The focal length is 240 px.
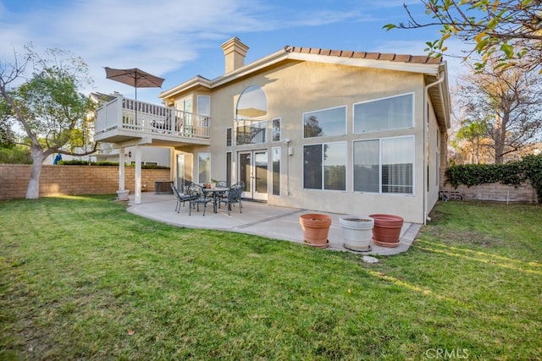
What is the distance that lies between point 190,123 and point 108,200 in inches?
193

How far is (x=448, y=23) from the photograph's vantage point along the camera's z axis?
220cm

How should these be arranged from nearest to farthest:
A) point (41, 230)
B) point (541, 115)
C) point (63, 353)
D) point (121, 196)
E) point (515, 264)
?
point (63, 353)
point (515, 264)
point (41, 230)
point (121, 196)
point (541, 115)

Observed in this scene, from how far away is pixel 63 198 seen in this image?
1056 cm

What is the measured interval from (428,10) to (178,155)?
13.2 m

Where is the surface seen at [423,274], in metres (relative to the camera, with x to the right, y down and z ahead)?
(2.14, 1.32, 3.34)

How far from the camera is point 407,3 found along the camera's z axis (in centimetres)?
262

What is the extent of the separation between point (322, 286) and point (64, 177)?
13732 millimetres

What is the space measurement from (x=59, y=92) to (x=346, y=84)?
1141cm

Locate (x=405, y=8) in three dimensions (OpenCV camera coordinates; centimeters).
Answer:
(130, -166, 230)

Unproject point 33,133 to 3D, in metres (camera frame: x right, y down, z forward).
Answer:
(-10.07, -2.01, 10.12)

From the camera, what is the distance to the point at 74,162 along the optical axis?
498 inches

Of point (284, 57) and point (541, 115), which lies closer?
point (284, 57)

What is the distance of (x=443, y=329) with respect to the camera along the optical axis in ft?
7.09

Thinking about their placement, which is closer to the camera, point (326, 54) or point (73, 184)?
point (326, 54)

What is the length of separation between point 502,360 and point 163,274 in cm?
350

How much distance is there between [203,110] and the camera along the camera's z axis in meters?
12.1

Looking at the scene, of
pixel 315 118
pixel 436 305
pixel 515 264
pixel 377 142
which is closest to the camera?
pixel 436 305

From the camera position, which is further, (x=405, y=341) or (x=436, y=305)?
(x=436, y=305)

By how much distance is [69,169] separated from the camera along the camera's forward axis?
1162 centimetres

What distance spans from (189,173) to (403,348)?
12243 mm

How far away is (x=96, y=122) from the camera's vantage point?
10.4 meters

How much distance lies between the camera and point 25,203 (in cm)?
900
